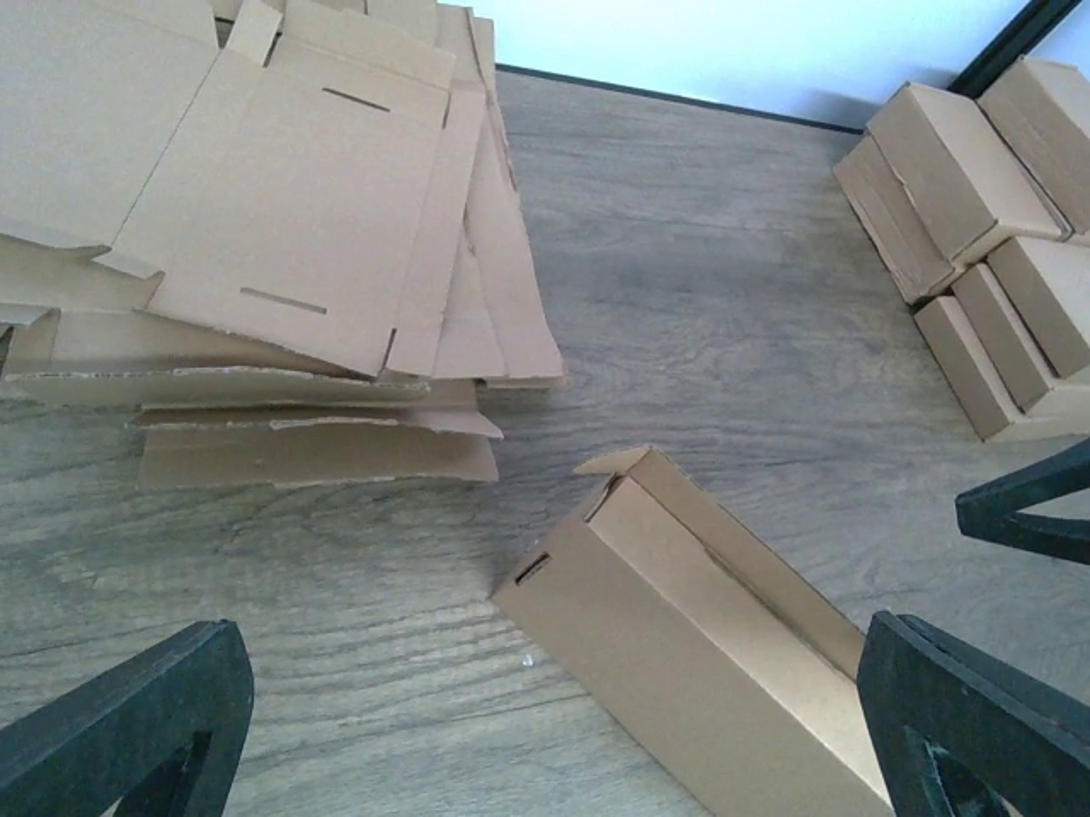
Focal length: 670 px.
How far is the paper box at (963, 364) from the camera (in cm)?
58.0
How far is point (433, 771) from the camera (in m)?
0.31
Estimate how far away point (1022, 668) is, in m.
0.47
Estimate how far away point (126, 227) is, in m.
0.38
